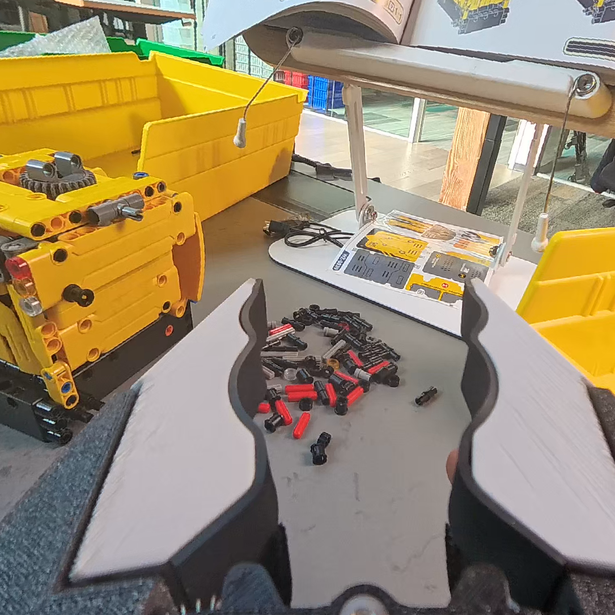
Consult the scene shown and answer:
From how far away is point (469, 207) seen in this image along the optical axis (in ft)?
6.718

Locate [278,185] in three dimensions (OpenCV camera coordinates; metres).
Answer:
(-0.029, -0.149, 0.573)

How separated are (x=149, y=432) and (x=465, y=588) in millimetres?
57

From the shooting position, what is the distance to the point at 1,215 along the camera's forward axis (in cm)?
18.8

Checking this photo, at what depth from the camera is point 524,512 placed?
0.063 meters

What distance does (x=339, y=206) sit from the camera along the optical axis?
20.66 inches

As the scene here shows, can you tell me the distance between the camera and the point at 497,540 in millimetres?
64

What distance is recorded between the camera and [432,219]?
51.4 cm

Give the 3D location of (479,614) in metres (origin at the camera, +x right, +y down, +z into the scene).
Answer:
(0.020, 0.035, 0.048)

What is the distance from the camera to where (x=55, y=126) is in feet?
1.695

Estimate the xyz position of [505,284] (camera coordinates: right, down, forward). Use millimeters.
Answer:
(174, -20, 378)

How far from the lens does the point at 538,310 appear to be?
0.231m

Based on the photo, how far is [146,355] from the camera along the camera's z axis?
27.2 centimetres
